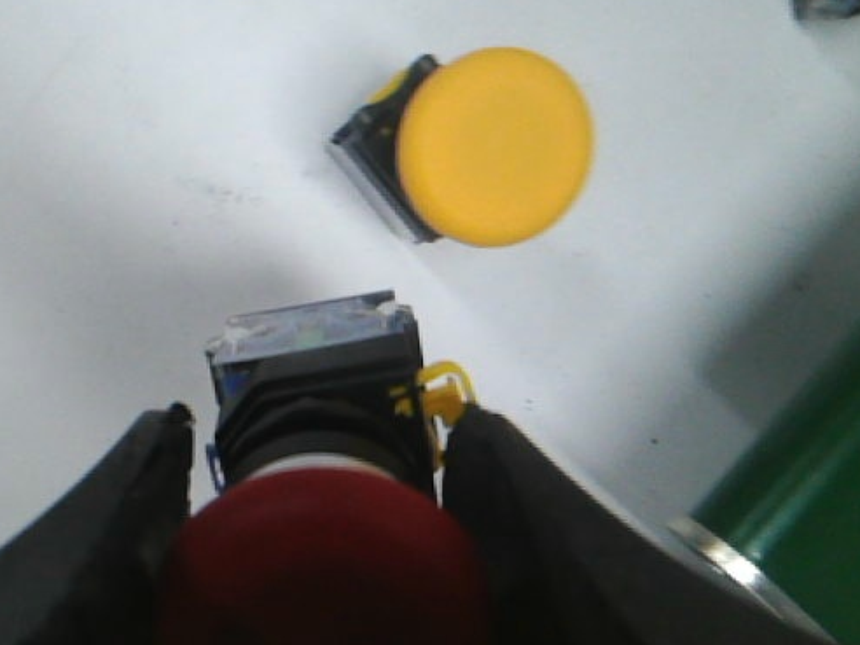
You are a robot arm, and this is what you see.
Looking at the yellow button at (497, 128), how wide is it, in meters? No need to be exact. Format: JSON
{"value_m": 0.04}
